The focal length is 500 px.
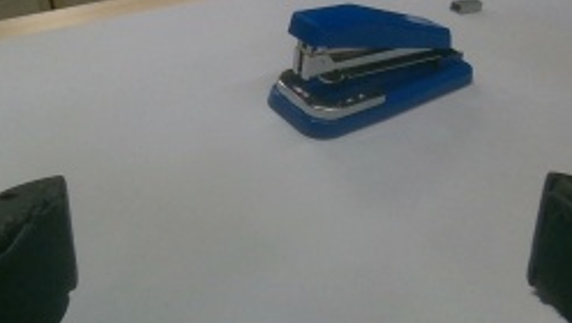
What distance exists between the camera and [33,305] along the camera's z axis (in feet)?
0.243

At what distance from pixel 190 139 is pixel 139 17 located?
17.7 cm

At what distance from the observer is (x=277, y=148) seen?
0.269 meters

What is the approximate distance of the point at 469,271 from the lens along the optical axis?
0.210m

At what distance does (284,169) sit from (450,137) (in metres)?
0.100

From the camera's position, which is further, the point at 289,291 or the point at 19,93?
the point at 19,93

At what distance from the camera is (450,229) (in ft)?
0.751

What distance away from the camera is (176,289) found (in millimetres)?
193

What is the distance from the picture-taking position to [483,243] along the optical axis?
0.224 metres

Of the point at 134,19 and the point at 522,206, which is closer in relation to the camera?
the point at 522,206

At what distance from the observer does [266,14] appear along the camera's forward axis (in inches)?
16.45

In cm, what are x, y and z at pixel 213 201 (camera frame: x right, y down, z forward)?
(-3.4, 1.9, 23.4)

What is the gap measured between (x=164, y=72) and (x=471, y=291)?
0.754ft

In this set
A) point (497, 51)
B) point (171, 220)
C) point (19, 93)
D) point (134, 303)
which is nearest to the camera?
point (134, 303)

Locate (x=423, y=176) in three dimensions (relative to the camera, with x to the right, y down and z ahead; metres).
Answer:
(0.069, 0.008, 0.259)

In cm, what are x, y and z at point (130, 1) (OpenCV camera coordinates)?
(-15.7, -16.1, 49.4)

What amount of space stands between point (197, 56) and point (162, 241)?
0.177m

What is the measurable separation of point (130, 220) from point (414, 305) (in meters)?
0.125

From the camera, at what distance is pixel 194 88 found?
31.5 cm

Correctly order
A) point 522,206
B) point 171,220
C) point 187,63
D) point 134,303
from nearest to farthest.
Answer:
point 134,303, point 171,220, point 522,206, point 187,63

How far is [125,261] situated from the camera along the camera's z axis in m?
0.202

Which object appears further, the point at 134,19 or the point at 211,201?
the point at 134,19

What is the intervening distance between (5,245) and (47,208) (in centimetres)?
1.2
